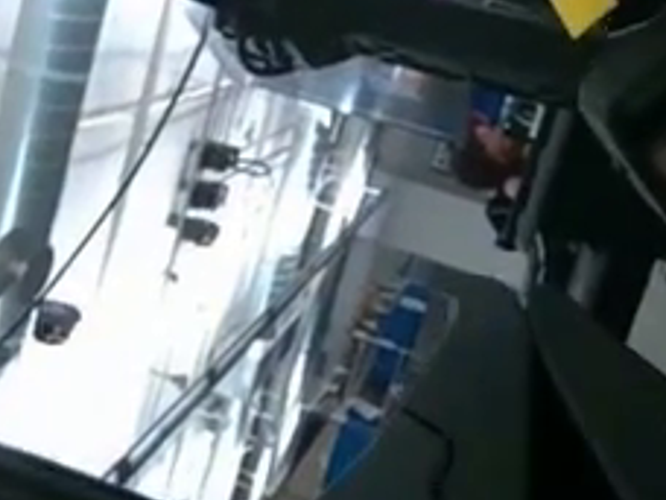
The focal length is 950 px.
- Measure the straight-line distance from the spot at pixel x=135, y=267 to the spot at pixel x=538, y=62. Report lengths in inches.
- ~149.8 inches
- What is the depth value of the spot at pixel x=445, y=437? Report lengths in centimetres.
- ~7.1 centimetres
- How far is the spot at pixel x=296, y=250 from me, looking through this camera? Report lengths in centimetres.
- ~449.7 centimetres
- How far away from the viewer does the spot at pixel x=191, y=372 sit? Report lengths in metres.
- ~4.391 metres
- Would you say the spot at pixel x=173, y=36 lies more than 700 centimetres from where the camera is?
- No
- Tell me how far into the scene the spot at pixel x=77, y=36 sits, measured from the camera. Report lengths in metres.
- ~3.279 metres
